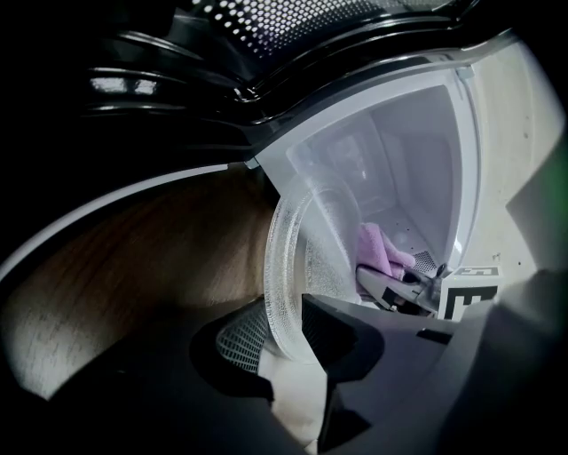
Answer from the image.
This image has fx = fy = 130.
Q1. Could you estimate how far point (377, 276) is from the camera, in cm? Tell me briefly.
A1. Relative to the camera, point (377, 276) sits at a depth of 14.9 centimetres.

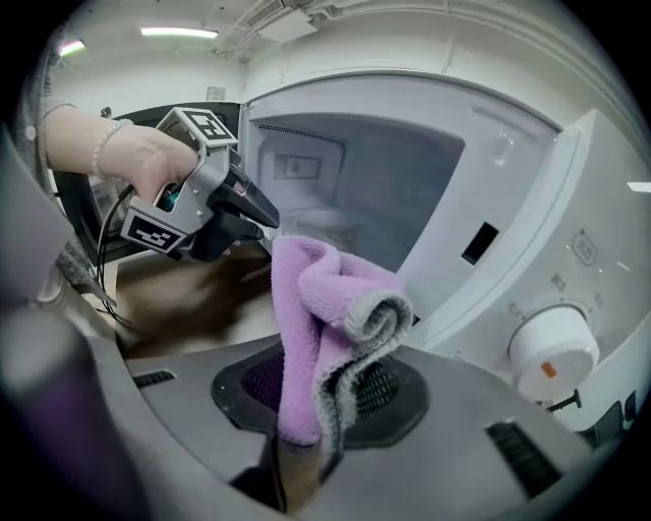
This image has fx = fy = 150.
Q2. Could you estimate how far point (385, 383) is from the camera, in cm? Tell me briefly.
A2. Relative to the camera, point (385, 383) sits at a depth of 6.4 centimetres.

